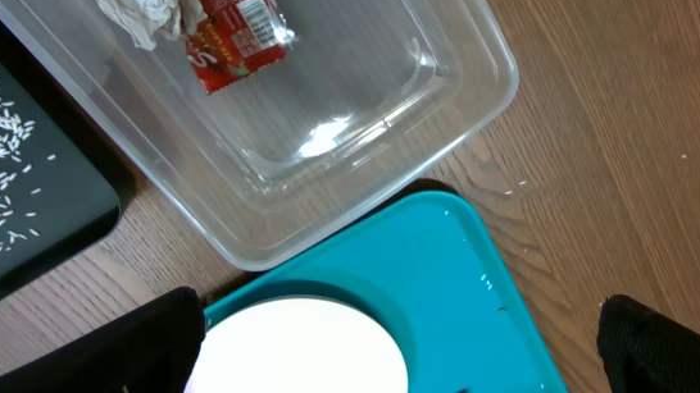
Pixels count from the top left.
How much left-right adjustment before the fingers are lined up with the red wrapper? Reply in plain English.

Something like 10.6 cm to the left.

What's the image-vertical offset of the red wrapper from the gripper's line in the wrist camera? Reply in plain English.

It's 2.5 cm up.

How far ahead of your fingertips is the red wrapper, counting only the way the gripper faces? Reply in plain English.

Estimated 20.2 cm.

